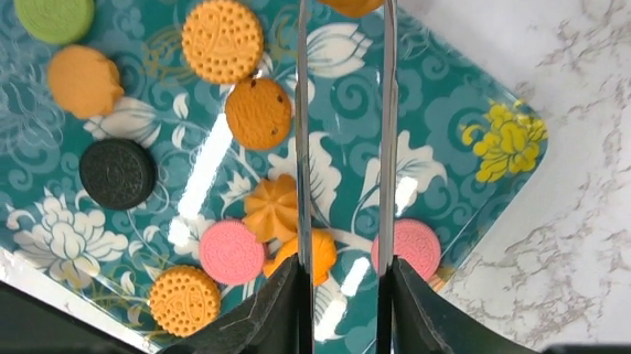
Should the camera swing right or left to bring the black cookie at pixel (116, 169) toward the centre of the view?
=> left
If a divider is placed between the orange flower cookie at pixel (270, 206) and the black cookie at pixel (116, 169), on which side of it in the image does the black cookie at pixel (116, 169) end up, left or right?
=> left
